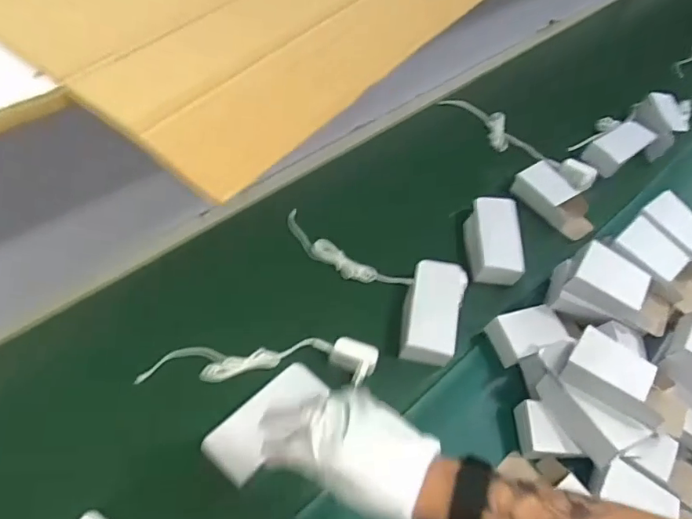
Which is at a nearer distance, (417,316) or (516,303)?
(417,316)

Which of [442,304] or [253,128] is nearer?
[253,128]

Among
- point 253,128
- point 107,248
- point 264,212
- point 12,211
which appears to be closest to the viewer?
point 253,128

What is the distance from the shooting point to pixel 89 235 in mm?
746

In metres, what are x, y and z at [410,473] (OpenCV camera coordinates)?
(0.047, 0.155, 0.386)

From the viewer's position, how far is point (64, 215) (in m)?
0.721

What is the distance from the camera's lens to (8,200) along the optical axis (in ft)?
2.200

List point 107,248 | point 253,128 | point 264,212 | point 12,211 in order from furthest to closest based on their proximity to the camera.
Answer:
point 264,212 > point 107,248 > point 12,211 > point 253,128

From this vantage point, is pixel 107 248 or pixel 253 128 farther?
pixel 107 248

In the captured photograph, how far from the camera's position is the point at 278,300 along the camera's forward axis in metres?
0.818

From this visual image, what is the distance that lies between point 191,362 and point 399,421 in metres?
0.447

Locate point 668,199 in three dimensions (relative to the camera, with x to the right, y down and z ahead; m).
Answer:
(0.475, -0.089, 0.783)

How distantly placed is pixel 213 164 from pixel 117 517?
0.607 meters

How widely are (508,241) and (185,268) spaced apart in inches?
19.70

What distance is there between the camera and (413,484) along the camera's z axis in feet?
1.247

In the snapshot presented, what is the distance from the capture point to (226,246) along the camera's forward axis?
82.7cm

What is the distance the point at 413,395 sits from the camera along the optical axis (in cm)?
72.4

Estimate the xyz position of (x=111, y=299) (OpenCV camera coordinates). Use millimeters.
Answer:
(-339, 58, 768)

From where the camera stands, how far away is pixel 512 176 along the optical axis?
94.2 cm

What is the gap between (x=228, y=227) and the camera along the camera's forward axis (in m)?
0.831

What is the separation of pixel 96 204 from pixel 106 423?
304 millimetres

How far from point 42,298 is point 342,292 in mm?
417

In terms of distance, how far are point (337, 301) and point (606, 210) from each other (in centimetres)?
58.9
